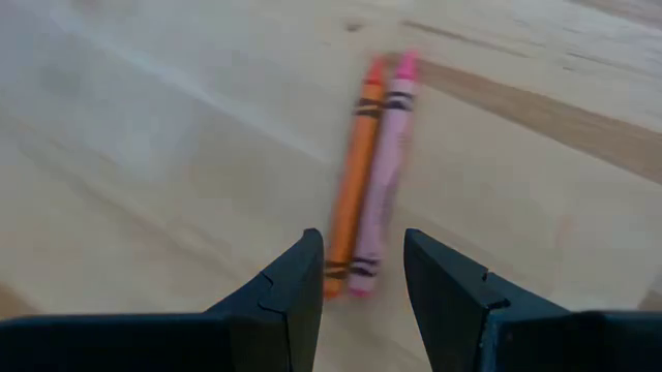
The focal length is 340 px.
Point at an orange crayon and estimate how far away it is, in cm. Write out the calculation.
Location: (370, 102)
Endpoints: (330, 297), (380, 59)
Apparent size = sqrt((380 - 330)^2 + (297 - 59)^2) = 243 px
Physical size ≈ 9.5 cm
Distance from the camera = focal length * physical size / apparent size = 340 * 9.5 / 243 = 13.3 cm
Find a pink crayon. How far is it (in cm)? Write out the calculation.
Location: (387, 160)
Endpoints: (359, 296), (411, 51)
Apparent size = sqrt((411 - 359)^2 + (296 - 51)^2) = 250 px
Physical size ≈ 9.5 cm
Distance from the camera = focal length * physical size / apparent size = 340 * 9.5 / 250 = 12.9 cm
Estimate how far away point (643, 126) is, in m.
0.107
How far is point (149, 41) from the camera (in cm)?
16.4
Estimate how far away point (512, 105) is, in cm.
11.8
